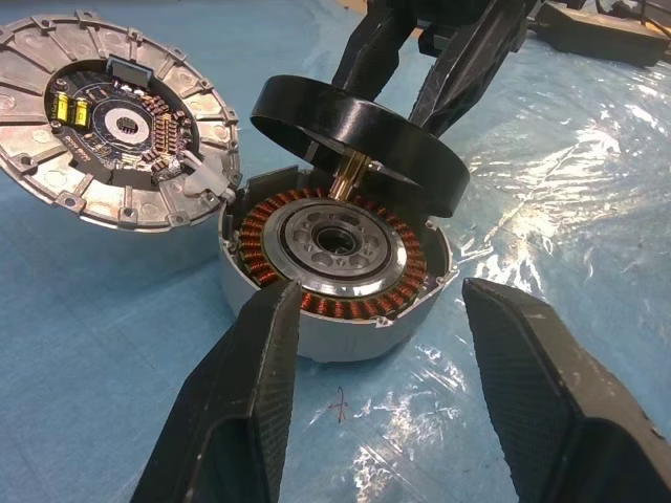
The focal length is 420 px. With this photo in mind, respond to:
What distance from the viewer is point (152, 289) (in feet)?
0.578

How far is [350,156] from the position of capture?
0.178m

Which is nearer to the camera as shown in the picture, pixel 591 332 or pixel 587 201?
pixel 591 332

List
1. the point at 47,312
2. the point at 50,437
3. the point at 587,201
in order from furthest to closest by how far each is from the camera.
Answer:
1. the point at 587,201
2. the point at 47,312
3. the point at 50,437

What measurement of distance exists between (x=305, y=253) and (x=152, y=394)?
74 millimetres

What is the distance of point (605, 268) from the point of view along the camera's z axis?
0.250m

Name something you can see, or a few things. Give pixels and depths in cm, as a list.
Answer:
- motor housing [337, 258]: 15.7 cm
- lid [114, 122]: 15.5 cm

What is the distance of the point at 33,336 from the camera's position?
0.491ft

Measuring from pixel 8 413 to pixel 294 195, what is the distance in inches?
5.01

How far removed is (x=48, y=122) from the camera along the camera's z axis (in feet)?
0.451

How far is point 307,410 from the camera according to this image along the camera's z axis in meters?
0.153

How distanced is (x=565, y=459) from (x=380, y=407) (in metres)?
0.103

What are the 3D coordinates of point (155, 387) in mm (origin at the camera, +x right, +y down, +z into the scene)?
(-65, 47, 146)

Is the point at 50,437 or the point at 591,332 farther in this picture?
the point at 591,332

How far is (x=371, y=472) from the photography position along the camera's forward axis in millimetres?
141

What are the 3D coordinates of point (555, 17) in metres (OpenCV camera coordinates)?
(0.326, -0.363, 0.610)

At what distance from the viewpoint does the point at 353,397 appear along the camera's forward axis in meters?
0.160
